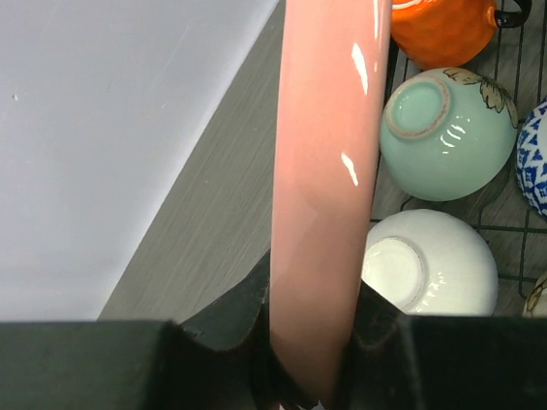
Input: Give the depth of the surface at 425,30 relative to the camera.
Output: Approx. 0.325 m
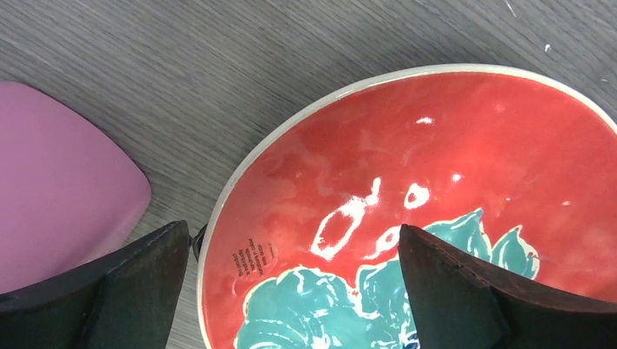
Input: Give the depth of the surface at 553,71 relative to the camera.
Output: Approx. 0.187 m
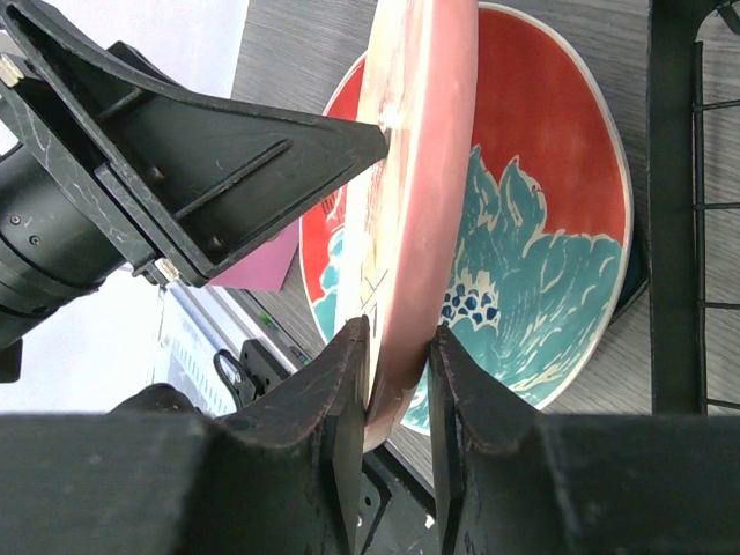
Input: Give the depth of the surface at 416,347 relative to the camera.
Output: Approx. 0.126 m
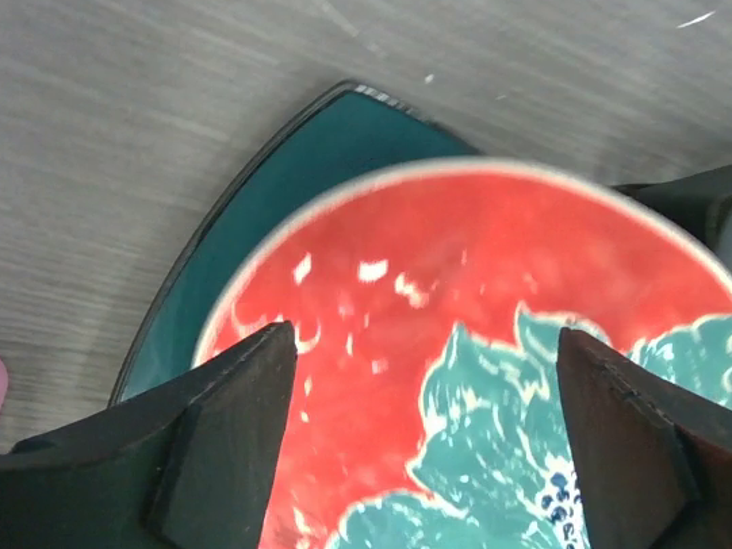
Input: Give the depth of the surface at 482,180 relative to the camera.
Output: Approx. 0.176 m
